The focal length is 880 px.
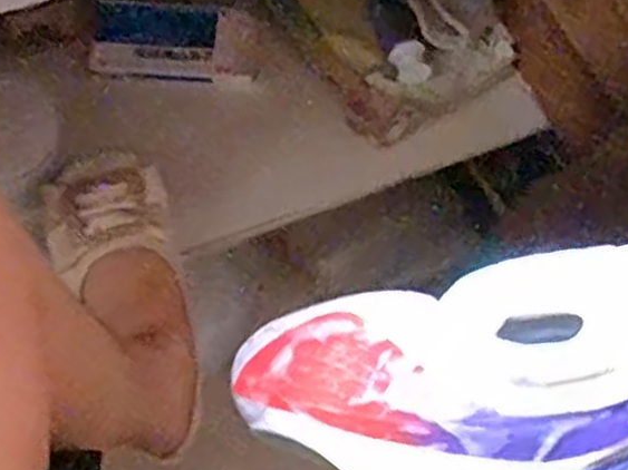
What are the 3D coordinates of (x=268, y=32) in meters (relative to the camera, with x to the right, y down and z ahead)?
(-0.042, -0.184, 0.797)

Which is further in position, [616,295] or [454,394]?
[454,394]

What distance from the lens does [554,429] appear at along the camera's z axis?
0.242 meters

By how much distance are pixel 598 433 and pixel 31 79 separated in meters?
0.604

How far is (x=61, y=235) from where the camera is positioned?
2.178 ft

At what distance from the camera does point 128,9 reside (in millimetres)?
743

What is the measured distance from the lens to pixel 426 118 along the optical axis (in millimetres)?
820

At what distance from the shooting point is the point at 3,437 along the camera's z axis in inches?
11.70

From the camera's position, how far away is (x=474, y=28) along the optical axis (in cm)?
80.9

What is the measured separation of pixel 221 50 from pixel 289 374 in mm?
524

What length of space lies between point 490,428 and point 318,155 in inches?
23.24

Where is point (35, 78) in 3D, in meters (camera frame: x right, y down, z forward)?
(-0.236, -0.133, 0.721)

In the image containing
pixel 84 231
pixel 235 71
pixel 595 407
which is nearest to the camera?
pixel 595 407

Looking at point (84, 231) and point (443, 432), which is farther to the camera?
point (84, 231)

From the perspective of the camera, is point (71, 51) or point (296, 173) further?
point (296, 173)

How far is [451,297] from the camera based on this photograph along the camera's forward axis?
0.279 metres

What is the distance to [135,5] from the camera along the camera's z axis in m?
0.744

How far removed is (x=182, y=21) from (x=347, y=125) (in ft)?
0.587

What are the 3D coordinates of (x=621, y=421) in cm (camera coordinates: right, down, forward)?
(7.6, 4.6, 22.9)

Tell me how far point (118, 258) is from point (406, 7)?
13.84 inches

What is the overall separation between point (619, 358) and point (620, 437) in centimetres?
2.1

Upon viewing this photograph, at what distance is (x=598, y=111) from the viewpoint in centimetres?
80.4

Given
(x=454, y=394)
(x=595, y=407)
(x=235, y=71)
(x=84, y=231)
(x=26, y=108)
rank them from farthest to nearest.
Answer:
1. (x=235, y=71)
2. (x=26, y=108)
3. (x=84, y=231)
4. (x=454, y=394)
5. (x=595, y=407)
